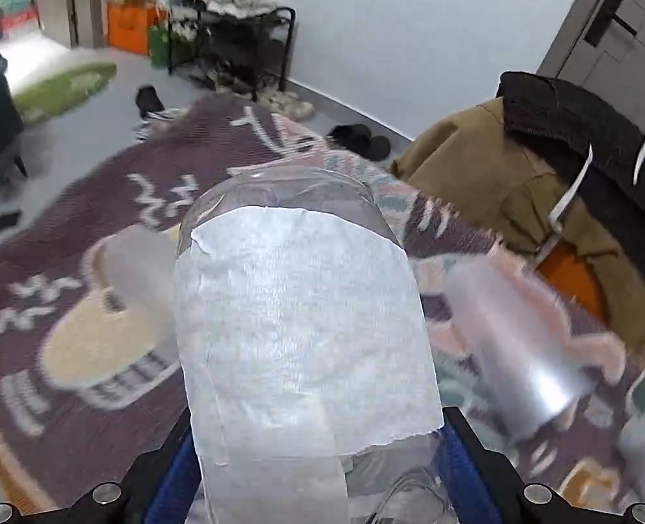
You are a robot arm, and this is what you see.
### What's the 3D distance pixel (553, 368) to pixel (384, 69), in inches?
62.8 inches

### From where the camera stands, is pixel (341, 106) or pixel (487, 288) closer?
pixel (487, 288)

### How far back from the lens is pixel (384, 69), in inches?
61.3 inches

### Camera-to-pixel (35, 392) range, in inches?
9.0 inches

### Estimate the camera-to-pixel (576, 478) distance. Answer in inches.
10.5 inches

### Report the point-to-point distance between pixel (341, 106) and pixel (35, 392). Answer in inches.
70.4 inches

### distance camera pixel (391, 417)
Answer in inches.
3.7 inches

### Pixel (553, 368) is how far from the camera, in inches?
9.7 inches

